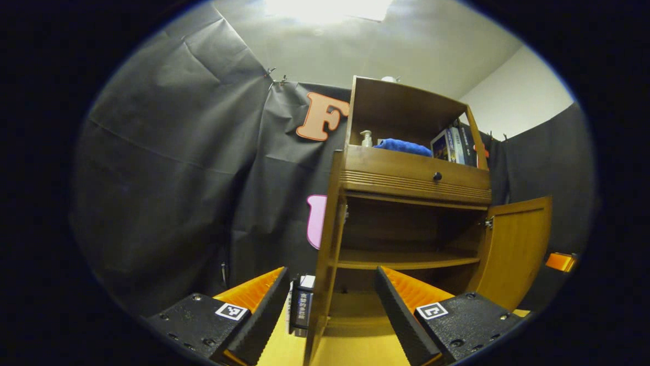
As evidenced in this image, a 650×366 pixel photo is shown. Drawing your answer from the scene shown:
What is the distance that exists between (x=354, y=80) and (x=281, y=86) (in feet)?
1.638

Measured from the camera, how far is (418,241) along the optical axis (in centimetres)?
70.8

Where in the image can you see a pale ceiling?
(421, 36)

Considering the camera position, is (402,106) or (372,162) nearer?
(372,162)

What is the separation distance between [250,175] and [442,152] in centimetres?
82.4

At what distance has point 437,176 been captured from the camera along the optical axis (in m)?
0.422

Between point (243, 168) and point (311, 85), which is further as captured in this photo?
point (311, 85)

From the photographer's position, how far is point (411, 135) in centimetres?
82.0

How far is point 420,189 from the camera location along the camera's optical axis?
16.85 inches

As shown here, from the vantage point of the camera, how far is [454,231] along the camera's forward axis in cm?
59.8

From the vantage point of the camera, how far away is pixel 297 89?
2.875ft

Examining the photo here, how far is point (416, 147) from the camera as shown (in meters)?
0.493

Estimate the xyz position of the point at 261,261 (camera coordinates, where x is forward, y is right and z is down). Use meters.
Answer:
(0.650, -0.276, 0.377)

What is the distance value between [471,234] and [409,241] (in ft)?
1.006

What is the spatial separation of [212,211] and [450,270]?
0.986 meters

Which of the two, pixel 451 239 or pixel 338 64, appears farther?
pixel 338 64

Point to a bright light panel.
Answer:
(325, 0)

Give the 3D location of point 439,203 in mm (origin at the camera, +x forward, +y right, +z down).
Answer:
(424, 328, 65)

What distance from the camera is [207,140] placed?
18.62 inches
